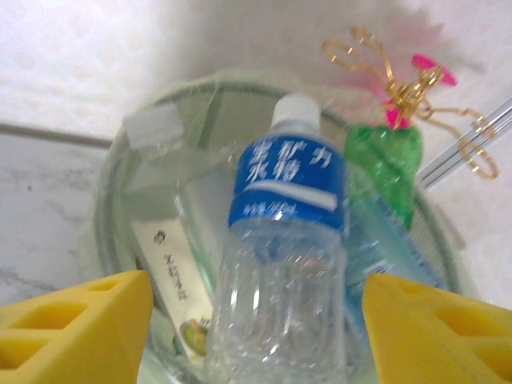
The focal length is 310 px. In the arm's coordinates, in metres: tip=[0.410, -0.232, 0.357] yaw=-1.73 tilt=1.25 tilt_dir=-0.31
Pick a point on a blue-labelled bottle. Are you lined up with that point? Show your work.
Blue-labelled bottle: at (292, 241)
Where the gripper would land if lowered straight down: (198, 341)
Offset right in the image ≈ 0.028 m
Offset up in the image ≈ 0.036 m
Image right, in the arm's axes = (cos(yaw), sin(yaw)) = (cos(-1.73), sin(-1.73)) = (-0.159, -0.987)
Image up, in the arm's axes = (-sin(yaw), cos(yaw)) = (0.987, -0.159)
Move = offset right × image right + offset up × image up = 0.028 × (-0.159, -0.987) + 0.036 × (0.987, -0.159) = (0.031, -0.033) m
Goal = tip + move = (0.410, -0.232) + (0.031, -0.033) = (0.441, -0.265) m
Length of the move = √(0.031² + (-0.033)²) = 0.045 m
Lined up (within 0.02 m)? 0.045 ≥ 0.02, so no
